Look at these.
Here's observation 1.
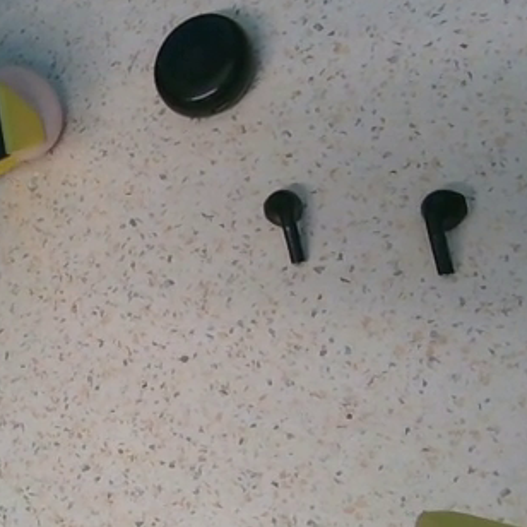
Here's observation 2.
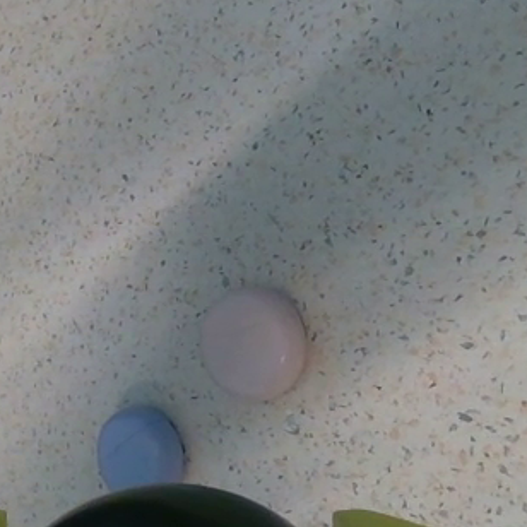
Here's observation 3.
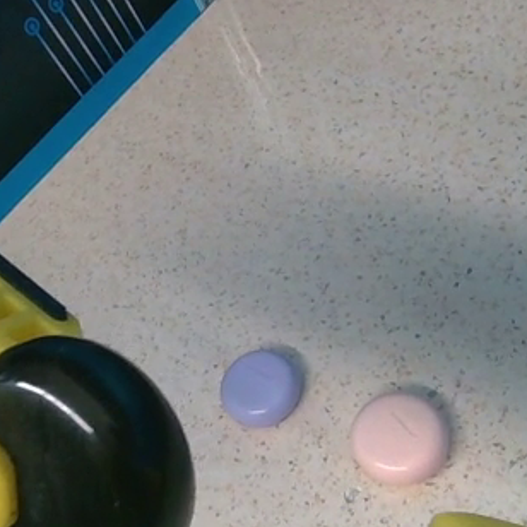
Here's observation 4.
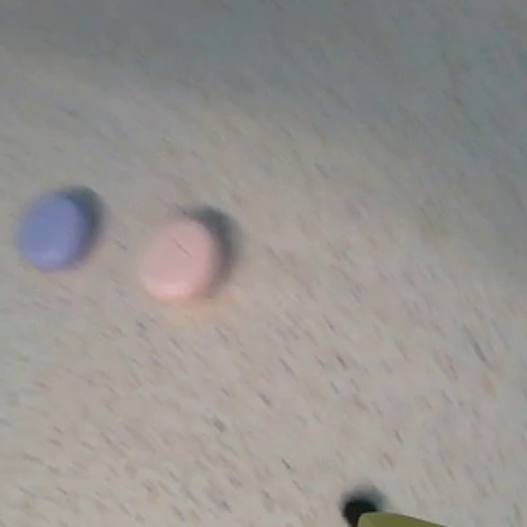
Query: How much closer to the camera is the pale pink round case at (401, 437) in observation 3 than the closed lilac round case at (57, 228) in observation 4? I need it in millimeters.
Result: 53
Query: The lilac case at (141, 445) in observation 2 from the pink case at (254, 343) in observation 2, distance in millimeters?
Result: 82
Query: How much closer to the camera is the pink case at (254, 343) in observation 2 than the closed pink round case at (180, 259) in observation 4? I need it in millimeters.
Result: 70
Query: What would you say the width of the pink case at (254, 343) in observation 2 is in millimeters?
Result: 48
